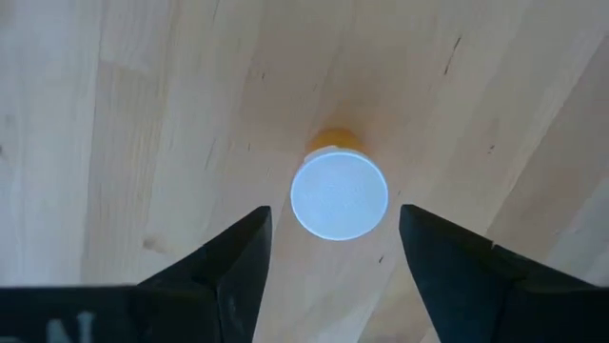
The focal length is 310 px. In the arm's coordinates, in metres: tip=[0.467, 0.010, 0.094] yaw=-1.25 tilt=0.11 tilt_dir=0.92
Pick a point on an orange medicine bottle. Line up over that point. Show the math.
Orange medicine bottle: at (339, 194)
Going straight down, the gripper lands at: (329, 191)
Gap right in the image: about 0.005 m
Gap up in the image: about -0.002 m
Image right, in the arm's axes = (cos(yaw), sin(yaw)) = (cos(-1.25), sin(-1.25)) = (0.315, -0.949)
Image up, in the arm's axes = (-sin(yaw), cos(yaw)) = (0.949, 0.315)
Move = gap right * image right + gap up * image up = 0.005 * (0.315, -0.949) + (-0.002) * (0.949, 0.315) = (0.000, -0.005) m
Goal = tip + move = (0.467, 0.010) + (0.000, -0.005) = (0.467, 0.005) m
Distance to move = sqrt(0.000^2 + (-0.005)^2) = 0.005 m
Lined up before the move (within 0.02 m)? 0.005 < 0.02, so yes
